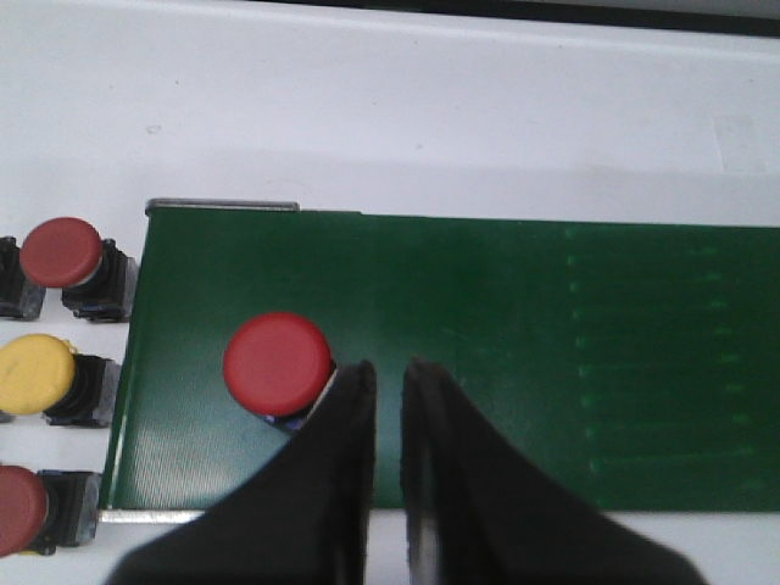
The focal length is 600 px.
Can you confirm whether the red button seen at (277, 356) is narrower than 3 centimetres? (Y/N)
N.
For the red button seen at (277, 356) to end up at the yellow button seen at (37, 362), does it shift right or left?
left
